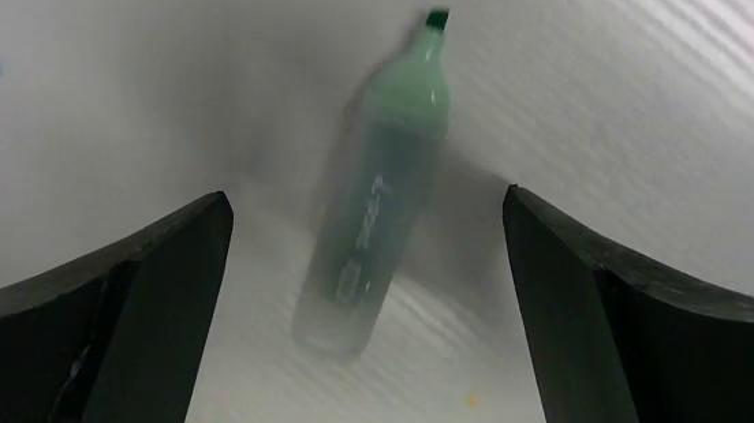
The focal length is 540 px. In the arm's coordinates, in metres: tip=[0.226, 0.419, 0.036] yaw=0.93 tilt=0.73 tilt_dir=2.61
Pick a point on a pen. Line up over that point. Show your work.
Pen: pixel (376, 197)
Going straight down, the gripper lands at: (369, 195)
Gap right in the picture: about 0.002 m
Gap up in the picture: about -0.001 m
Picture right, in the arm's axes = (cos(yaw), sin(yaw)) = (cos(0.93), sin(0.93)) = (0.598, 0.802)
Picture up, in the arm's axes = (-sin(yaw), cos(yaw)) = (-0.802, 0.598)
Move = gap right * picture right + gap up * picture up = 0.002 * (0.598, 0.802) + (-0.001) * (-0.802, 0.598) = (0.002, 0.001) m
Target = tip + move = (0.226, 0.419) + (0.002, 0.001) = (0.228, 0.420) m
Length of the move = sqrt(0.002^2 + 0.001^2) = 0.002 m
Lined up before the move (within 0.02 m)? 0.002 < 0.02, so yes
